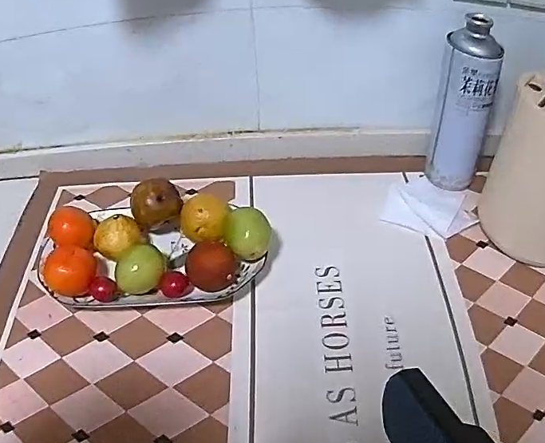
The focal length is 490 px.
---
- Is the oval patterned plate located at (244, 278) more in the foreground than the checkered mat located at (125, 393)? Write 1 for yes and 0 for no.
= 0
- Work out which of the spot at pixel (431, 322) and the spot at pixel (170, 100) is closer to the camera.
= spot at pixel (431, 322)
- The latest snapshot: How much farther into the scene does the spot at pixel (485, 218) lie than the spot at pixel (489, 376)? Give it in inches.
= 5.4
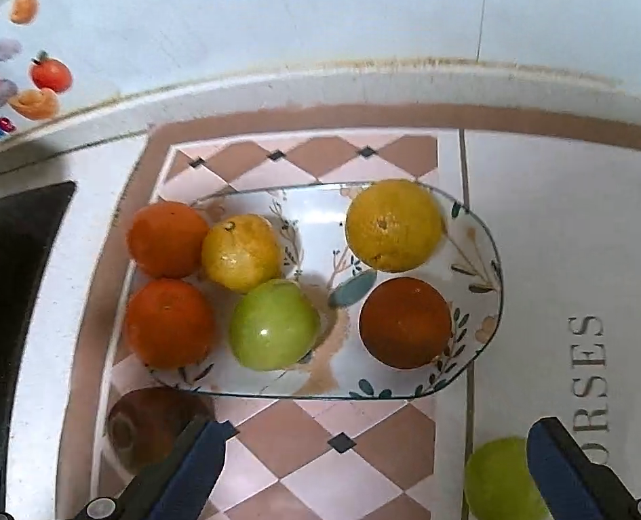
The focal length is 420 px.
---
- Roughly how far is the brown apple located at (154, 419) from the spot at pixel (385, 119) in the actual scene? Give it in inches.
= 12.2
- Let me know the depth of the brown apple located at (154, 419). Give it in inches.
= 9.1
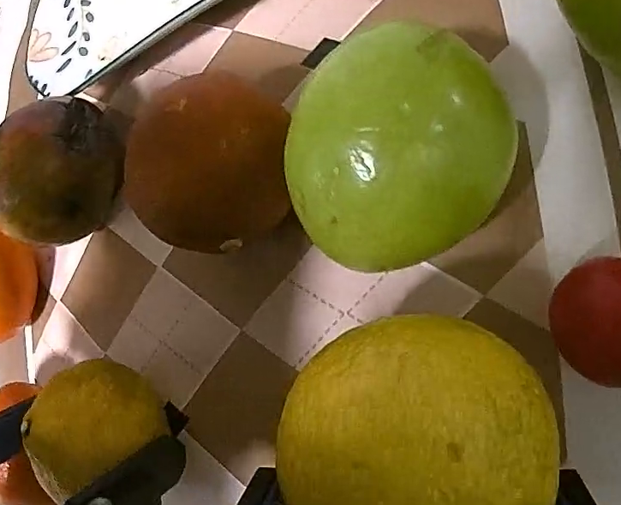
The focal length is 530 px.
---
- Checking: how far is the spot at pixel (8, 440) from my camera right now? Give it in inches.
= 6.8
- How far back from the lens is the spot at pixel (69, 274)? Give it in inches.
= 8.7
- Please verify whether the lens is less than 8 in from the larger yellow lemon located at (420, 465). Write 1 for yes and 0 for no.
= 1
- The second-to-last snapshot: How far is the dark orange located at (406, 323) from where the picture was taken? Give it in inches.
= 8.7
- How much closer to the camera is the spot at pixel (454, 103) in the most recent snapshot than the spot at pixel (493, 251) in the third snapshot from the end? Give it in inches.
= 19.6
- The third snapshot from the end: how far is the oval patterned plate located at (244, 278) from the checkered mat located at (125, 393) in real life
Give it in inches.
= 7.0
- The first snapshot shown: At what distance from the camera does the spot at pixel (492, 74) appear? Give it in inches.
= 21.5
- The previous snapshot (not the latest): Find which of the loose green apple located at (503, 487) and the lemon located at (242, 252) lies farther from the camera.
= lemon
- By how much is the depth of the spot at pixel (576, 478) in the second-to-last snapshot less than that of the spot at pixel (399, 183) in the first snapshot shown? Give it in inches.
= 23.9
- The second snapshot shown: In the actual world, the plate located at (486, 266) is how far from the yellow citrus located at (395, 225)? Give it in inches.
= 2.8
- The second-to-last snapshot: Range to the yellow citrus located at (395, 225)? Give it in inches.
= 9.6
